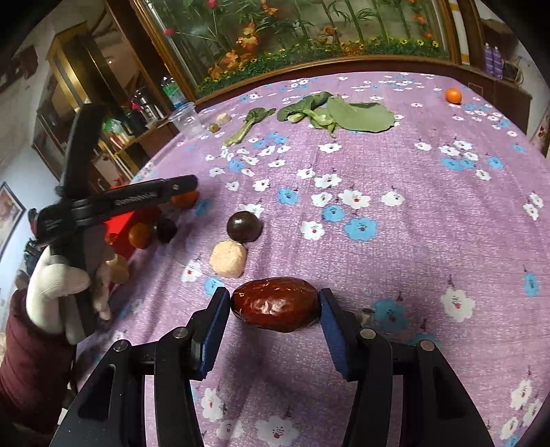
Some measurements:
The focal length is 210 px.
**Going by depth from the camera, is pixel 300,266 the nearer one relative to the wrinkled red date at 275,304? Answer in JSON.**
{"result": false}

**Does the beige ball at 228,259 sit beyond the 0.1m mark from the camera? Answer in JSON.**
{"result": true}

**What distance is pixel 427,298 from the camera at? I need it in meters. Answer in JSON.**
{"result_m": 0.102}

**depth of pixel 295,56
I need it in meters. Answer in JSON.**
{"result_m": 0.915}

**Tell me the distance from the camera to pixel 227,326. I need it in meters. Answer in JSON.**
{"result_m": 0.140}

**Tell me the distance from the viewpoint to pixel 343,314. I need it in meters. Answer in JSON.**
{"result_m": 0.091}

**Could you tell me how far apart pixel 149,272 and pixel 227,326 really are? I need it in meters. Answer in JSON.**
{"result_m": 0.129}

**Determine the distance from the wrinkled red date at 275,304 to the beige ball at 228,259. I need it in meters. Answer in JSON.**
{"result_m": 0.066}

